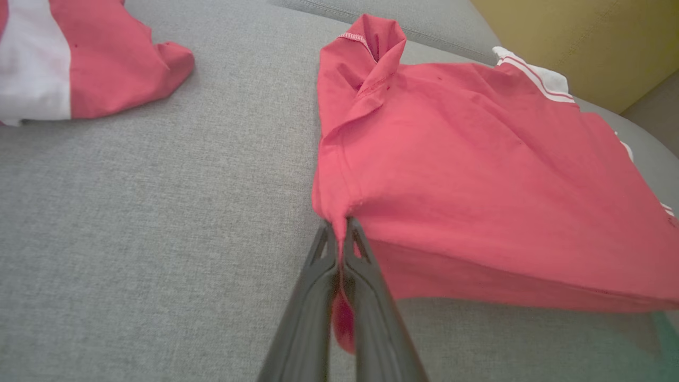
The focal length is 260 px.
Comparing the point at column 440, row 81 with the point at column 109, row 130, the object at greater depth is the point at column 440, row 81.
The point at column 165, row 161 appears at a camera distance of 17 centimeters.
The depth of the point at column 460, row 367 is 16 centimeters.
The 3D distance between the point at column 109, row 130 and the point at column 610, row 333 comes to 40 centimeters.
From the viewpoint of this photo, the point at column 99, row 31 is 17 centimeters away.
